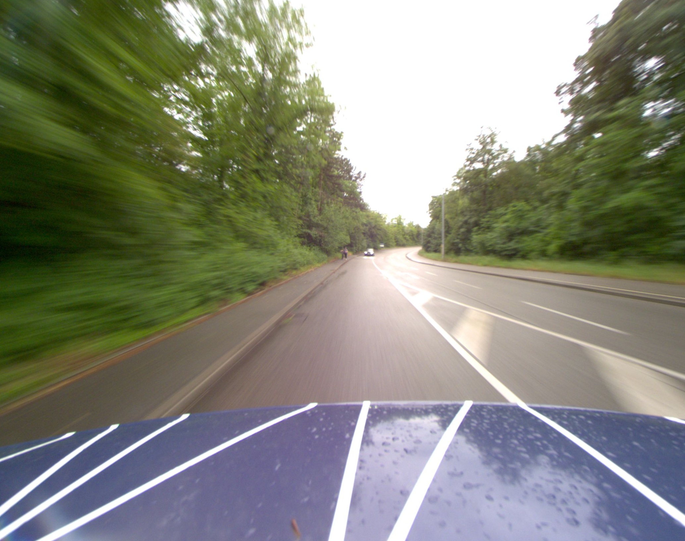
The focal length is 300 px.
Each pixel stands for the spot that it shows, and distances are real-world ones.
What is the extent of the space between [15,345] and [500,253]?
27.4 meters

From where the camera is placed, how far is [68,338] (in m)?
4.23

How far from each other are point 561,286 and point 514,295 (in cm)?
244

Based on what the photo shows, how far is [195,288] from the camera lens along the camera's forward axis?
6.54 m

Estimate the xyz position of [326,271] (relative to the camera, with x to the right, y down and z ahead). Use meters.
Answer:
(-0.92, 0.02, 20.04)

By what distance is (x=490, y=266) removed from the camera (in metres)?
23.6

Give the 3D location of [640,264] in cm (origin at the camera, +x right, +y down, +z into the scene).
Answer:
(1351, -27, 1252)

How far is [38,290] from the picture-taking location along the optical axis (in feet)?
14.2

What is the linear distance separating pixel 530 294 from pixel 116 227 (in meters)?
11.3

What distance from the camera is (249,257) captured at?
10.4m

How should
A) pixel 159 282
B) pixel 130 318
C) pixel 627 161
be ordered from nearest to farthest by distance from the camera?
pixel 130 318
pixel 159 282
pixel 627 161

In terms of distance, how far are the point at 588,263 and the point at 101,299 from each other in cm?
1979

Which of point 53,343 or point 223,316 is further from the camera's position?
point 223,316

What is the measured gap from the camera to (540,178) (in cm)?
3165

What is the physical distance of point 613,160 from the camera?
13546 millimetres

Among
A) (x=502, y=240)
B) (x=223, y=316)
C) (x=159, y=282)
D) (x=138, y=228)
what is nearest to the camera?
(x=138, y=228)

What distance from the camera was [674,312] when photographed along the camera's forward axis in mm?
6447

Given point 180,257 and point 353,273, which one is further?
point 353,273

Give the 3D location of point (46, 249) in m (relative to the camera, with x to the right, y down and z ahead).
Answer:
(-4.15, -0.32, 4.64)

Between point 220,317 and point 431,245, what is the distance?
60013mm

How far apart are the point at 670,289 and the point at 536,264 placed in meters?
8.96

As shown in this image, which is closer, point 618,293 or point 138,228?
point 138,228

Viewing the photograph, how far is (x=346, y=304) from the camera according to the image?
908 cm
